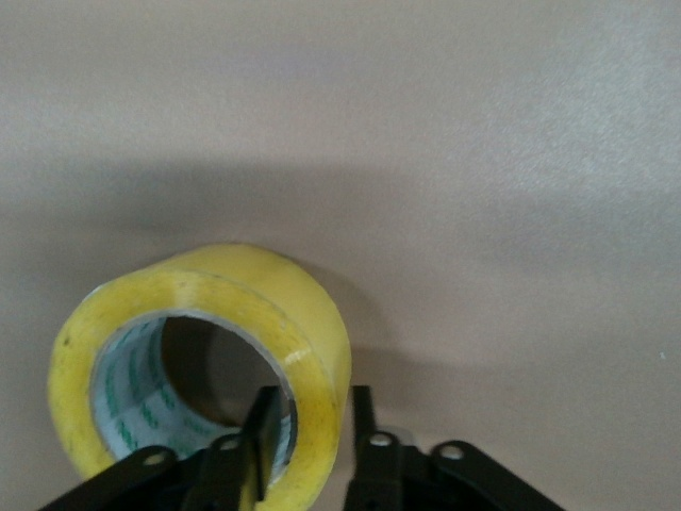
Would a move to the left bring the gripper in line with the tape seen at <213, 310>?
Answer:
Yep.
